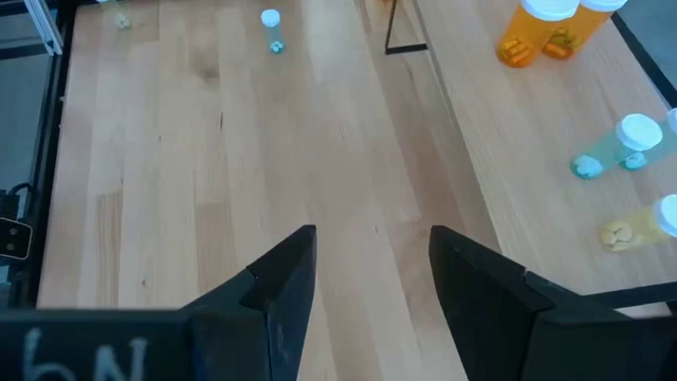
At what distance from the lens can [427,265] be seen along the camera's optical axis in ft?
1.325

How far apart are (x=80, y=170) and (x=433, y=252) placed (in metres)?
0.520

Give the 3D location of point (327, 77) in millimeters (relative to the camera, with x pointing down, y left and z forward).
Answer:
(-169, 16, 521)

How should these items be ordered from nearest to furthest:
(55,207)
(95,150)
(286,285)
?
(286,285) → (55,207) → (95,150)

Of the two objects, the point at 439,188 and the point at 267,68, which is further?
the point at 267,68

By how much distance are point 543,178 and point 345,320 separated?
24.5cm

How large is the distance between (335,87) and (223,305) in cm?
48.5

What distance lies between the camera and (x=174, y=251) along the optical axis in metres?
0.412

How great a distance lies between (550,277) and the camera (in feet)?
0.835

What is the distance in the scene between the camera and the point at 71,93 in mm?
512

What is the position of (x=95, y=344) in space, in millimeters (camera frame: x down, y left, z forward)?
(16, 25, 34)

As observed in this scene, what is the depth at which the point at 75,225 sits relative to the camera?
426 mm

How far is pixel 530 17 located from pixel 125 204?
19.58 inches

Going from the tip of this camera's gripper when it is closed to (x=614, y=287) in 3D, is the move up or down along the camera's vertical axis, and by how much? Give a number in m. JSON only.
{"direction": "down", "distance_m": 0.055}

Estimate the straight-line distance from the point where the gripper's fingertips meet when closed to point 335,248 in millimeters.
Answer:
309

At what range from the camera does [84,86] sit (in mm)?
518

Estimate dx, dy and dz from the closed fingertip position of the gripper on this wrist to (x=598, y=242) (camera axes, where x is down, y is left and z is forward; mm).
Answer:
(25, -196, 159)

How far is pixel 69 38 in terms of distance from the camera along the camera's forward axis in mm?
555

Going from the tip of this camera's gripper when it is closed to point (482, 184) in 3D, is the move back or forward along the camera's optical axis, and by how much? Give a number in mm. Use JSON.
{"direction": "forward", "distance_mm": 179}

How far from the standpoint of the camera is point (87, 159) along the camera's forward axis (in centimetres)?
46.6

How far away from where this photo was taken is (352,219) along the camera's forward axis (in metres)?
0.428

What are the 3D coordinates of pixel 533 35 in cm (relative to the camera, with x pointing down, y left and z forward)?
(-14.2, -18.2, 31.4)

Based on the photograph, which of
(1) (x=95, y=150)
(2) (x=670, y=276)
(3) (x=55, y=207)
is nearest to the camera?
(2) (x=670, y=276)

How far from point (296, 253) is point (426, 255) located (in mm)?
349

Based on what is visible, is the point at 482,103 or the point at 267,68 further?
the point at 267,68

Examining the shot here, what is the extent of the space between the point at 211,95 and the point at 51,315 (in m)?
0.521

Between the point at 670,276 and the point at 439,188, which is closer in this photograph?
the point at 670,276
